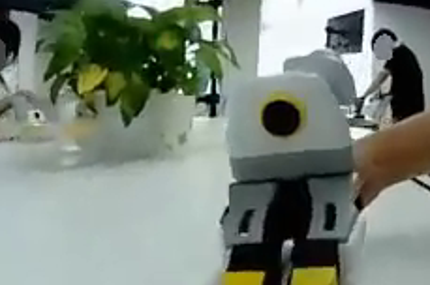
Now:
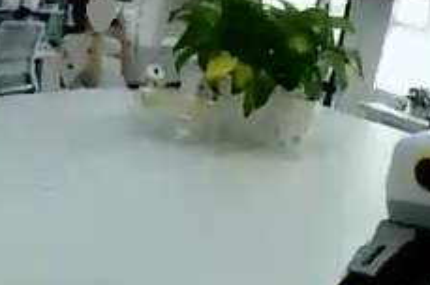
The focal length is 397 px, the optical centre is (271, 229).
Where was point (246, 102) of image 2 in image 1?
[124, 110]
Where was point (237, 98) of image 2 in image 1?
[114, 109]
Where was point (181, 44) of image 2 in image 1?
[50, 72]
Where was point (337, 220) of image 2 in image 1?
hidden
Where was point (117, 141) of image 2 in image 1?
[4, 181]
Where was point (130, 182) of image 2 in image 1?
[19, 209]
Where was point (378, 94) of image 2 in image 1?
hidden
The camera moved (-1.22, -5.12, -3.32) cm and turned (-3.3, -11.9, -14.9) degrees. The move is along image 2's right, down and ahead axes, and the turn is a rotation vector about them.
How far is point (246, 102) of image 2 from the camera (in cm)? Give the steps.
Same point in image 1: (124, 110)
Lens distortion: too large to triangulate
Depth ~ 66.9 cm
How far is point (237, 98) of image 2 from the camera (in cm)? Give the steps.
Same point in image 1: (114, 109)
Lens distortion: too large to triangulate
Depth ~ 68.2 cm
